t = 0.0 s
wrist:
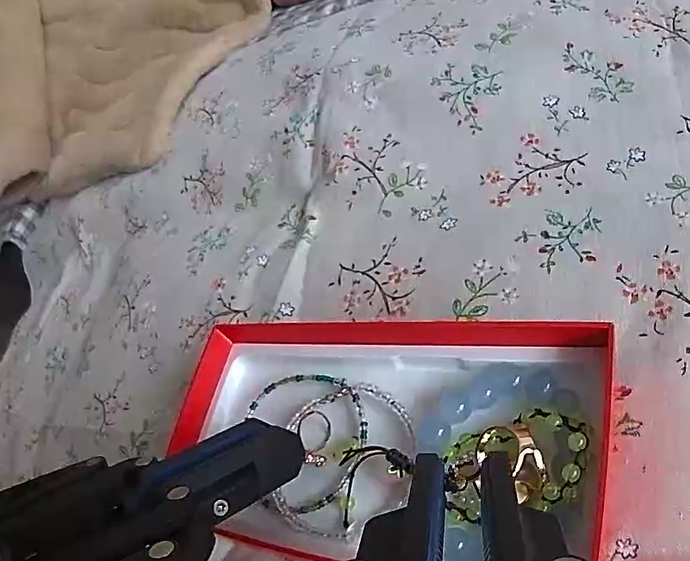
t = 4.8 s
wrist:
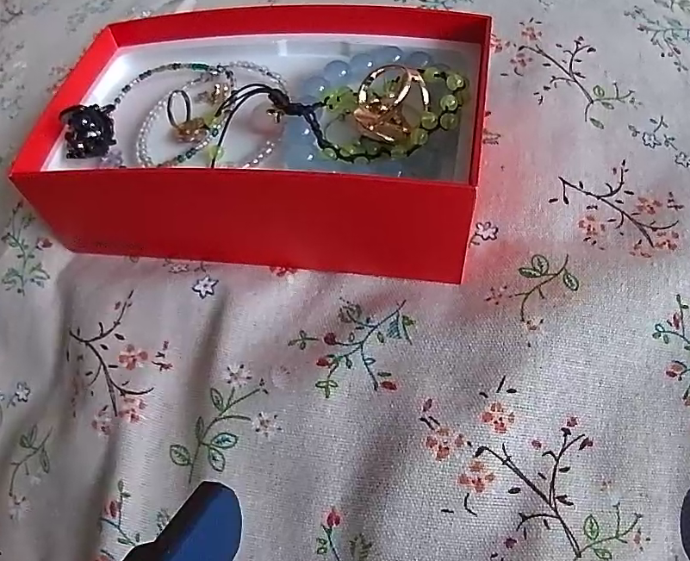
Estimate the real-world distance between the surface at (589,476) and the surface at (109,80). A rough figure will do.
The 3D distance between the surface at (589,476) and the surface at (109,80) comes to 26 centimeters.
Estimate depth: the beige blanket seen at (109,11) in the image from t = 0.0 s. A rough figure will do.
The camera is separated from the beige blanket seen at (109,11) in the image from t = 0.0 s by 62 centimeters.
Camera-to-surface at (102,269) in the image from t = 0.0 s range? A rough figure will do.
The scene depth at the surface at (102,269) in the image from t = 0.0 s is 52 centimeters.
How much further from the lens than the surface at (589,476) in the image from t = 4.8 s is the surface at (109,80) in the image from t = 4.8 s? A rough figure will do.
Compared with the surface at (589,476) in the image from t = 4.8 s, the surface at (109,80) in the image from t = 4.8 s is farther from the lens by 7 centimeters.
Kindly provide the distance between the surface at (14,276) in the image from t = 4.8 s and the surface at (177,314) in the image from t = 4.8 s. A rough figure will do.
From the surface at (14,276) in the image from t = 4.8 s to the surface at (177,314) in the image from t = 4.8 s it is 10 centimeters.
